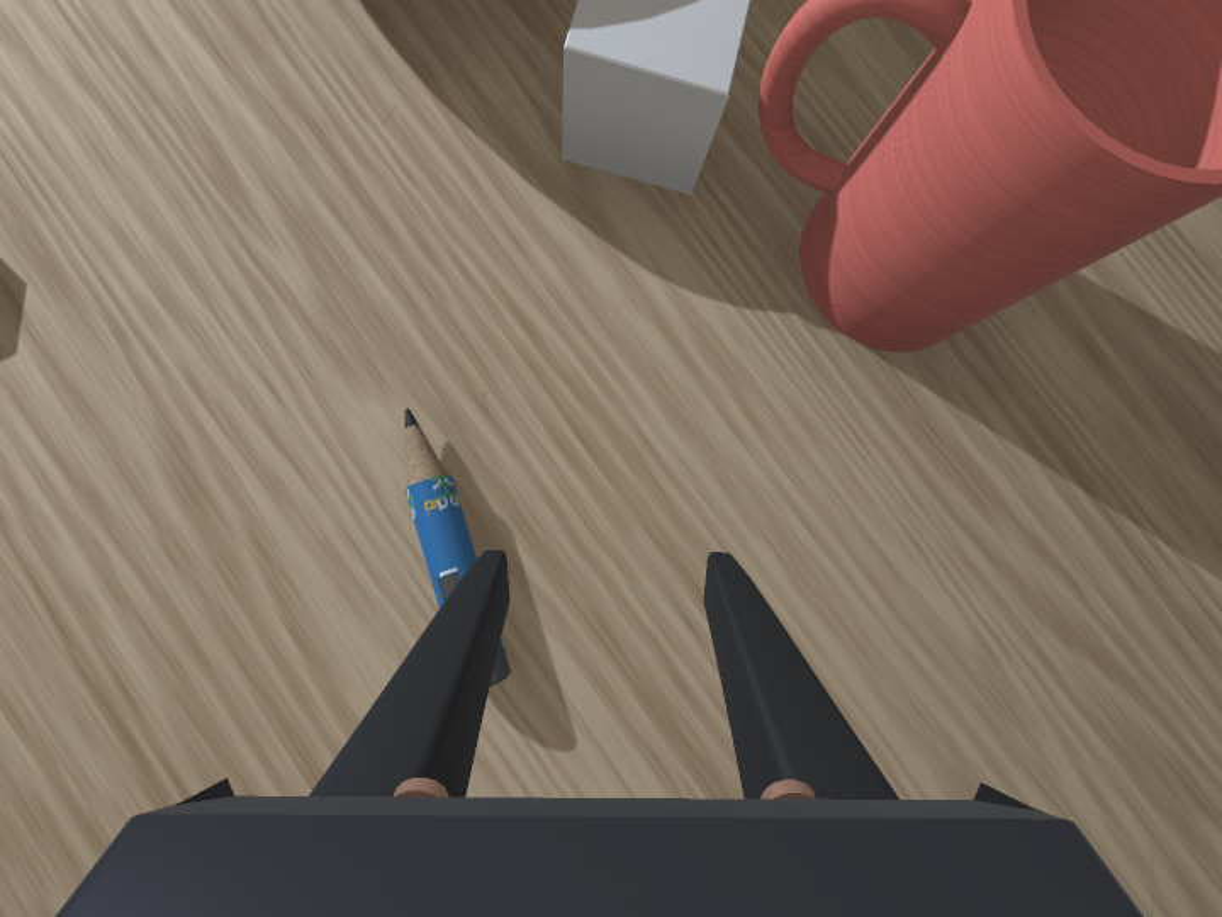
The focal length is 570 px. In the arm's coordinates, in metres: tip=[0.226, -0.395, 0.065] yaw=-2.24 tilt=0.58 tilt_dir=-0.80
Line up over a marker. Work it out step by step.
Marker: pixel (440, 523)
Where the gripper would land: (587, 563)
Gap right in the image ≈ -0.044 m
Gap up in the image ≈ 0.011 m
Image right, in the arm's axes = (cos(yaw), sin(yaw)) = (cos(-2.24), sin(-2.24)) = (-0.620, -0.784)
Image up, in the arm's axes = (-sin(yaw), cos(yaw)) = (0.784, -0.620)
Move = gap right * image right + gap up * image up = -0.044 * (-0.620, -0.784) + 0.011 * (0.784, -0.620) = (0.036, 0.028) m
New position = tip + move = (0.226, -0.395) + (0.036, 0.028) = (0.262, -0.367) m
Distance to move = sqrt(0.036^2 + 0.028^2) = 0.046 m
Already lined up (within 0.02 m)? 0.046 >= 0.02, so no
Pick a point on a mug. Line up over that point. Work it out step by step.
Mug: pixel (1000, 153)
Where the gripper would land: (587, 563)
Gap right in the image ≈ 0.082 m
Gap up in the image ≈ 0.089 m
Image right, in the arm's axes = (cos(yaw), sin(yaw)) = (cos(-2.24), sin(-2.24)) = (-0.620, -0.784)
Image up, in the arm's axes = (-sin(yaw), cos(yaw)) = (0.784, -0.620)
Move = gap right * image right + gap up * image up = 0.082 * (-0.620, -0.784) + 0.089 * (0.784, -0.620) = (0.019, -0.119) m
New position = tip + move = (0.226, -0.395) + (0.019, -0.119) = (0.245, -0.514) m
Distance to move = sqrt(0.019^2 + (-0.119)^2) = 0.121 m
Already lined up (within 0.02 m)? 0.121 >= 0.02, so no
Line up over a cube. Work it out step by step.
Cube: pixel (649, 85)
Where the gripper would land: (587, 563)
Gap right in the image ≈ 0.013 m
Gap up in the image ≈ 0.137 m
Image right, in the arm's axes = (cos(yaw), sin(yaw)) = (cos(-2.24), sin(-2.24)) = (-0.620, -0.784)
Image up, in the arm's axes = (-sin(yaw), cos(yaw)) = (0.784, -0.620)
Move = gap right * image right + gap up * image up = 0.013 * (-0.620, -0.784) + 0.137 * (0.784, -0.620) = (0.099, -0.095) m
New position = tip + move = (0.226, -0.395) + (0.099, -0.095) = (0.325, -0.490) m
Distance to move = sqrt(0.099^2 + (-0.095)^2) = 0.137 m
Already lined up (within 0.02 m)? 0.137 >= 0.02, so no
